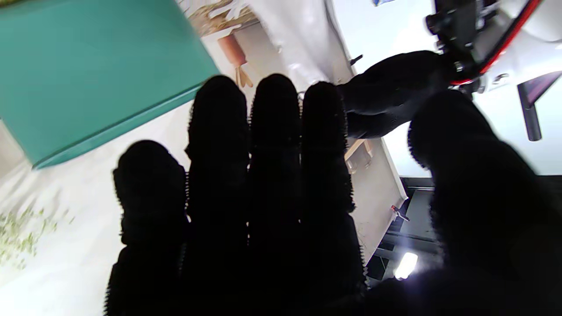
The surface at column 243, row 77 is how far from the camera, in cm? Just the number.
80.4
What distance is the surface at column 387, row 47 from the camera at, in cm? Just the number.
119.8
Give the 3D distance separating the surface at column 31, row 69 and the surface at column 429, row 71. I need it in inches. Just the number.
15.0
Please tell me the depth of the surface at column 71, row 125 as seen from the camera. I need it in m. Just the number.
0.239
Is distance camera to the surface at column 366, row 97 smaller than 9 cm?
no
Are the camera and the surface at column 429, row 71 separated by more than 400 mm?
no
